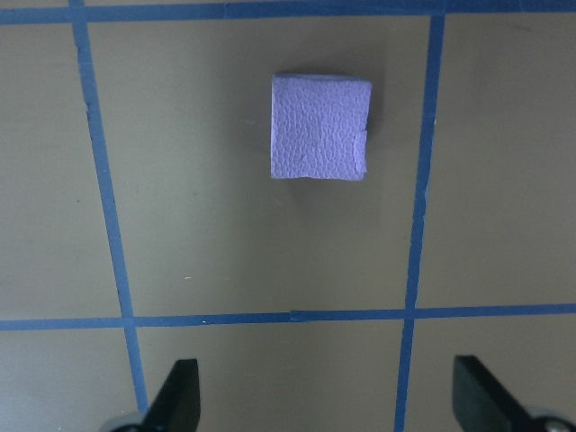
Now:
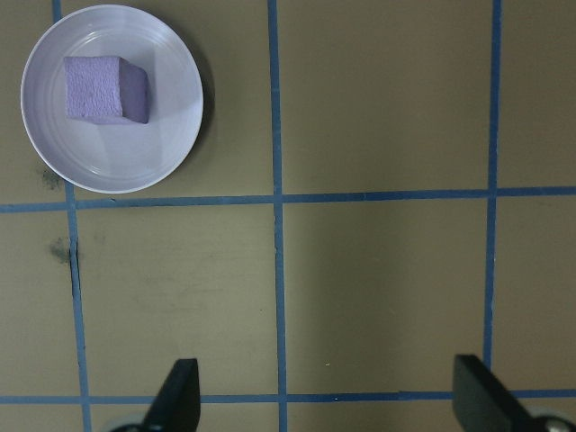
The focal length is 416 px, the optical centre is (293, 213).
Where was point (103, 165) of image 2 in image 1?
out of view
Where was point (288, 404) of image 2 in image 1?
[138, 329]
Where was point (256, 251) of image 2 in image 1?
[56, 108]
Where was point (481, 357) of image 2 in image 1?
[407, 265]
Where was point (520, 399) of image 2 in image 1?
[455, 317]
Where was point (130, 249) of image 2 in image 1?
out of view
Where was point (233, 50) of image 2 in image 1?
out of view
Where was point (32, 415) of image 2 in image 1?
out of view
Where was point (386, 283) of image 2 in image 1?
[268, 159]
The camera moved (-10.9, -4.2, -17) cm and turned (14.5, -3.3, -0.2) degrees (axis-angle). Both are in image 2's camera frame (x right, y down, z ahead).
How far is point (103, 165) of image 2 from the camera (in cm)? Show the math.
Same point in image 1: out of view, so can't triangulate
Depth ~ 47.1 cm
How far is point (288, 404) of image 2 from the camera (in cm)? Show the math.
Same point in image 1: (138, 329)
Lens distortion: small
With the camera's turn undone = (138, 329) rotated by (-14.5, 3.3, 0.2) degrees = (149, 449)
Parallax in x = 149 - 288 = -139 px
Pixels from centre = 149 - 293 = -144 px
Depth = (focal length * move right - pixels from centre * move ahead) / parallax = (416 * (-10.9) - (-144) * (-17)) / (-139) = (-4534.4 - 2448) / (-139) = -6982.4 / (-139) = 50.2 cm
